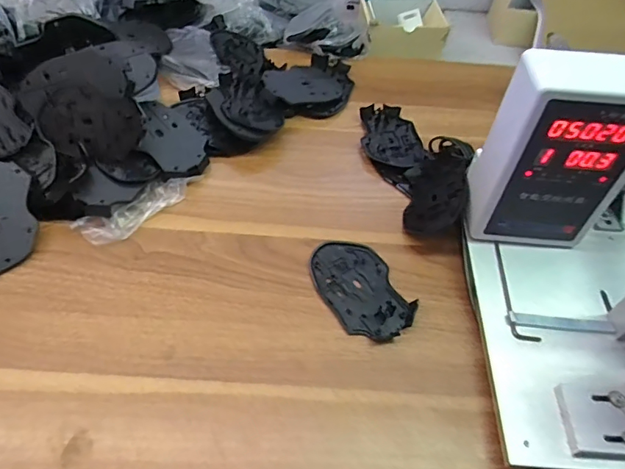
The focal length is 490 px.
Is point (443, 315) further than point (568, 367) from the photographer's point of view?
Yes

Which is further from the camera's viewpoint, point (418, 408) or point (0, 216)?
point (0, 216)

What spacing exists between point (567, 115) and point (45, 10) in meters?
0.663

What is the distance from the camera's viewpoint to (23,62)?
54.5 centimetres

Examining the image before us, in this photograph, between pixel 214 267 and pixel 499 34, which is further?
pixel 499 34

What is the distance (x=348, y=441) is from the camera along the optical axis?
0.390m

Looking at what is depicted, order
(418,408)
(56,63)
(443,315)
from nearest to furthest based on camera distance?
(418,408) → (443,315) → (56,63)

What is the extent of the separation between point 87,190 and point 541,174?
1.402ft

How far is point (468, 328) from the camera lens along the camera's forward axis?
17.96 inches

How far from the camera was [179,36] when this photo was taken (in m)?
0.677

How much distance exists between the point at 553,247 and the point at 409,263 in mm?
142

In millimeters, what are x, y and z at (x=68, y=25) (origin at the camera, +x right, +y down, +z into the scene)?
(-271, -233, 533)

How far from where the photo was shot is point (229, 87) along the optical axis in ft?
1.993

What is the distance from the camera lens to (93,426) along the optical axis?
0.387m

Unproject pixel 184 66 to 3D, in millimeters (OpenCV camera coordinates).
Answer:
(-171, -225, 645)

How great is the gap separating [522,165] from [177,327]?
328 mm

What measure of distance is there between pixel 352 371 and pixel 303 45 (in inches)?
19.95

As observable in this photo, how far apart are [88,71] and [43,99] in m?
0.058

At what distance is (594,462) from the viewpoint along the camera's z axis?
1.216ft

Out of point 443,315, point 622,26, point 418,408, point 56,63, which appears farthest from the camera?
point 622,26

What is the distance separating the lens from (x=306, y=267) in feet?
1.587

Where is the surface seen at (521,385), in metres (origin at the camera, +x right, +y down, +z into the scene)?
(0.170, 0.122, 0.404)

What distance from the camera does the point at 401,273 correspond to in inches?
19.17
